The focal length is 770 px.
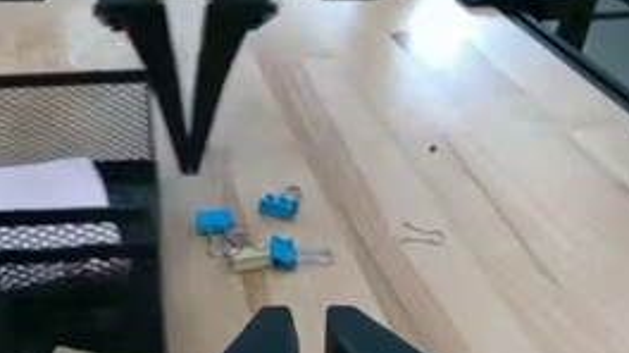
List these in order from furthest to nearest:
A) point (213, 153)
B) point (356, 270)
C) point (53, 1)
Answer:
1. point (53, 1)
2. point (213, 153)
3. point (356, 270)

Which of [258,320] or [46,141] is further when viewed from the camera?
[46,141]

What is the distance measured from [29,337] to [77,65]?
0.775ft

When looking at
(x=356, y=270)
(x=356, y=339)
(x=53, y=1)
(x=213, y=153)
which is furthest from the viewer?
(x=53, y=1)

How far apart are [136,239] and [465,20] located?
0.331 metres

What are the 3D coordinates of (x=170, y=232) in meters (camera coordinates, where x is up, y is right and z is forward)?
(-0.024, -0.061, 0.320)

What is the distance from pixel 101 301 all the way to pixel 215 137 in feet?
0.444

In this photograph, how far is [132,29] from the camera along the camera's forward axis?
0.985ft

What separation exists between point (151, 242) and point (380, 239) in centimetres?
9.5

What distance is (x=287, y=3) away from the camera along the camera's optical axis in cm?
56.0

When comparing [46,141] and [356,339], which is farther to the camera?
[46,141]

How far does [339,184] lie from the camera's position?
0.360m

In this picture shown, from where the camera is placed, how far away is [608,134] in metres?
0.418

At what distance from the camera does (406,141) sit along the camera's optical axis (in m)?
0.399

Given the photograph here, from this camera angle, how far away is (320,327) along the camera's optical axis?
11.02 inches

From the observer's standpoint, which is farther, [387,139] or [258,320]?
[387,139]

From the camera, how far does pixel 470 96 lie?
0.447 m

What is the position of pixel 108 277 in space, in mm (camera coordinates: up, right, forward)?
(-38, -78, 284)

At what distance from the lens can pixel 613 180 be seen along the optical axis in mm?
381

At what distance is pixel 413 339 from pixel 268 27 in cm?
29.5

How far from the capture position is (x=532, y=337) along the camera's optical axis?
0.935 feet

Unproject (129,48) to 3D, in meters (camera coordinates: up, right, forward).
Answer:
(0.080, -0.117, 0.479)

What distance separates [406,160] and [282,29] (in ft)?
0.568
